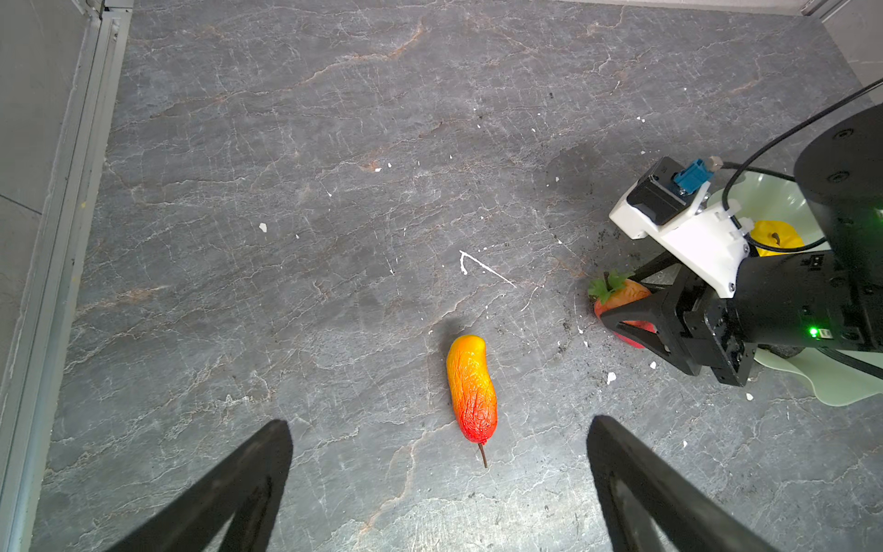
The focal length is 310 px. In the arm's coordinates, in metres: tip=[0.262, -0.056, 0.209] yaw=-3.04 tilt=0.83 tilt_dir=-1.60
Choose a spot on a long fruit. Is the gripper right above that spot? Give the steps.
Long fruit: pixel (473, 395)
Where the gripper would land: (410, 408)
Gap right in the picture ≈ 0.050 m
Gap up in the picture ≈ 0.010 m
Picture right, in the arm's axes = (cos(yaw), sin(yaw)) = (cos(-3.04), sin(-3.04)) = (-0.995, -0.101)
Picture up, in the arm's axes = (-sin(yaw), cos(yaw)) = (0.101, -0.995)
Move = gap right × picture right + gap up × picture up = 0.050 × (-0.995, -0.101) + 0.010 × (0.101, -0.995) = (-0.049, -0.015) m
Goal = tip + move = (0.262, -0.056) + (-0.049, -0.015) = (0.213, -0.071) m
Distance to move = √((-0.049)² + (-0.015)²) = 0.051 m
Lined up (within 0.02 m)? 0.051 ≥ 0.02, so no
